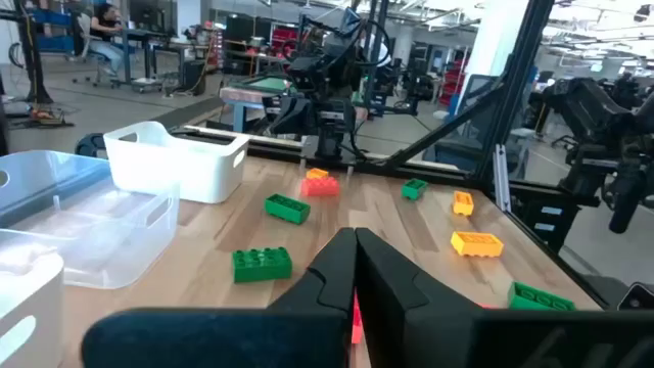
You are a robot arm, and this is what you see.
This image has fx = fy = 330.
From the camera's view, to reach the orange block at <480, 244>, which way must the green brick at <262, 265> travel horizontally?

right

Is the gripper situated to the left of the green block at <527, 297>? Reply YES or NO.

YES

